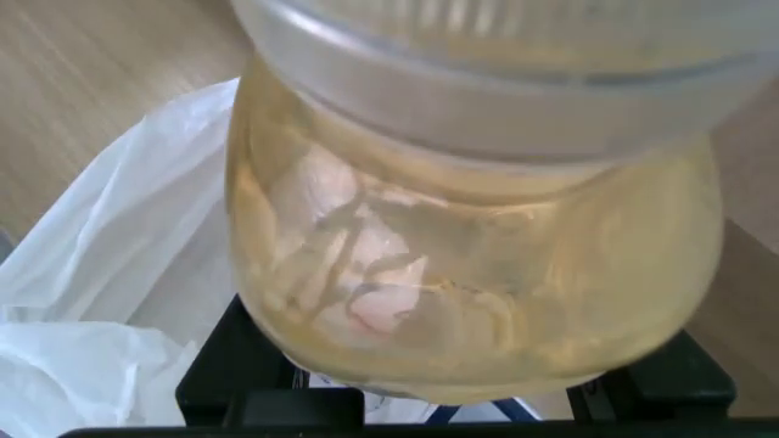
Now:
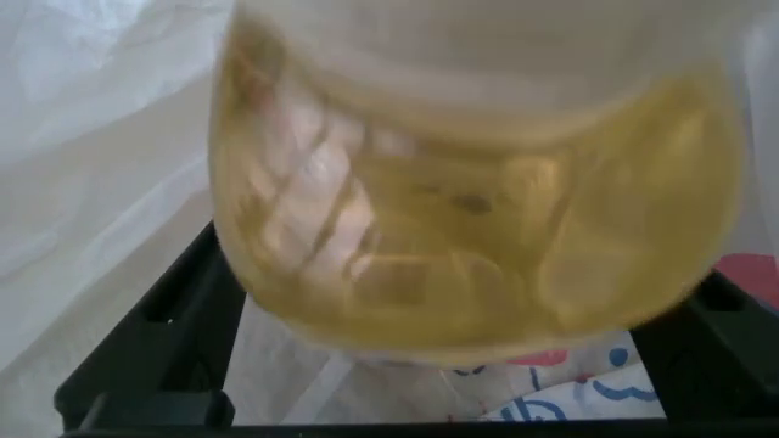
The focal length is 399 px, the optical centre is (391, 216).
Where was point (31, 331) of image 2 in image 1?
[145, 289]
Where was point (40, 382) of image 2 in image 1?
[154, 314]
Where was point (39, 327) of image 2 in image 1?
[148, 286]
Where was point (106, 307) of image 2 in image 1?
[175, 273]
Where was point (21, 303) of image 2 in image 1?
[140, 274]
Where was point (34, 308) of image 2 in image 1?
[145, 276]
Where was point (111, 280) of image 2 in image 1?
[175, 258]
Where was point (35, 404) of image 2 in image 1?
[155, 325]
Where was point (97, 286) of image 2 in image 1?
[170, 262]
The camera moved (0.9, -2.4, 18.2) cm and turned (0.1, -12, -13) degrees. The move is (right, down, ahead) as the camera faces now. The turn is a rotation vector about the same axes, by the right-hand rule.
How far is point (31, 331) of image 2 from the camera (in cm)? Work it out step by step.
In image 1: (145, 289)
Lens distortion: small
With the camera's turn undone = (145, 289) rotated by (-0.1, 12, 13) degrees = (239, 240)
Disparity in x = 239 - 31 = 208 px
Pixels from centre = 239 - 391 = -152 px
Depth = (focal length * move right - pixels from centre * move ahead) / disparity = (399 * 0.9 - (-152) * 18.2) / 208 = (359.1 - (-2766.4)) / 208 = 3125.5 / 208 = 15.0 cm
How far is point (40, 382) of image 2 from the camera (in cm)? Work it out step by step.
In image 1: (154, 314)
Lens distortion: small
With the camera's turn undone = (154, 314) rotated by (-0.1, 12, 13) degrees = (241, 264)
Disparity in x = 241 - 40 = 201 px
Pixels from centre = 241 - 391 = -150 px
Depth = (focal length * move right - pixels from centre * move ahead) / disparity = (399 * 0.9 - (-150) * 18.2) / 201 = (359.1 - (-2730)) / 201 = 3089.1 / 201 = 15.4 cm
